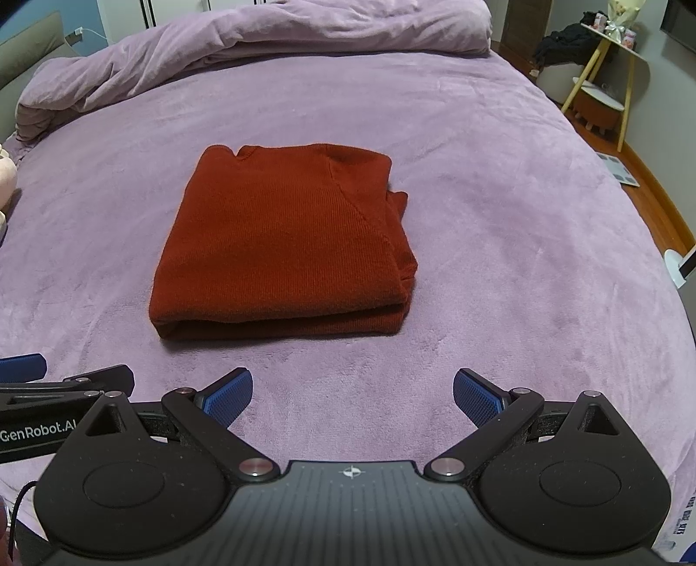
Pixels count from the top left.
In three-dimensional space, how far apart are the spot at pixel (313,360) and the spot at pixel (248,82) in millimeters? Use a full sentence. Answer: distance from the spot at pixel (313,360) to the spot at pixel (248,82) is roughly 653 mm
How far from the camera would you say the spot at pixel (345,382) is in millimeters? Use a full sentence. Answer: The spot at pixel (345,382) is at a depth of 242 mm.
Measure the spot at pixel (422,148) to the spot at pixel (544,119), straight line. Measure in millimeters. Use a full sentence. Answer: Going straight from the spot at pixel (422,148) to the spot at pixel (544,119) covers 321 mm.
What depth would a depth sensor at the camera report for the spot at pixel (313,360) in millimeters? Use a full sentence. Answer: The distance between the lens and the spot at pixel (313,360) is 251 mm.
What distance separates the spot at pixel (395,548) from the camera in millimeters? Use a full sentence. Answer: The spot at pixel (395,548) appears at a camera distance of 35 mm.
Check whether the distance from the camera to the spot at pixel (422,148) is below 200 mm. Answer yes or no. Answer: no
